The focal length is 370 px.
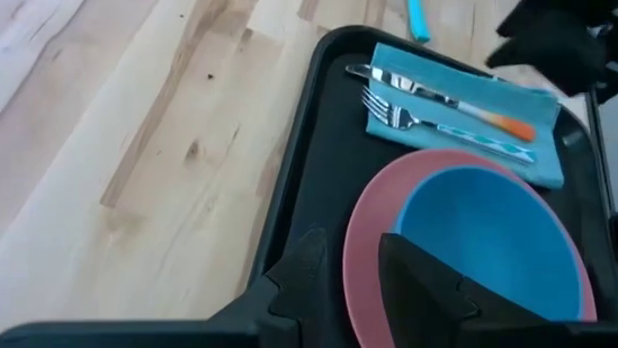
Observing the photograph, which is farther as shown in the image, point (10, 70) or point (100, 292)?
point (10, 70)

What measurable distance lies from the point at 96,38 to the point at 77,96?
6.5 cm

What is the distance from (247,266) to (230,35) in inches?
9.39

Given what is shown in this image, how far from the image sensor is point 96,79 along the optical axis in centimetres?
32.5

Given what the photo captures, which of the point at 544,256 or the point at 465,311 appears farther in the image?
the point at 544,256

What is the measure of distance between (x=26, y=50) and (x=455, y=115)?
0.416 metres

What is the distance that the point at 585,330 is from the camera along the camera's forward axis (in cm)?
3.6

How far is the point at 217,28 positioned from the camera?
15.11 inches

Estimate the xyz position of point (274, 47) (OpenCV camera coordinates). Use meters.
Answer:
(-0.037, -0.134, 0.392)

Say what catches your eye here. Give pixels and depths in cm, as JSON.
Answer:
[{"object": "teal stick", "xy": [418, 10], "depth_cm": 47.4}, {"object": "teal napkin", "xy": [469, 115], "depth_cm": 41.0}, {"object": "fork", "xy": [391, 109], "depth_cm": 38.2}]

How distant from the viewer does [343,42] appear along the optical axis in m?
0.400

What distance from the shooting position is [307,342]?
6.8 centimetres

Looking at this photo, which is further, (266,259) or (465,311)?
(266,259)

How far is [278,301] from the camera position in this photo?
6.4 cm

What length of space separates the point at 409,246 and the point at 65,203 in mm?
278

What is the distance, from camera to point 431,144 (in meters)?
0.377

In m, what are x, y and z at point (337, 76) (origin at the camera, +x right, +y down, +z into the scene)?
(0.031, -0.105, 0.392)

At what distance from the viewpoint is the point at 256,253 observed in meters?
0.292
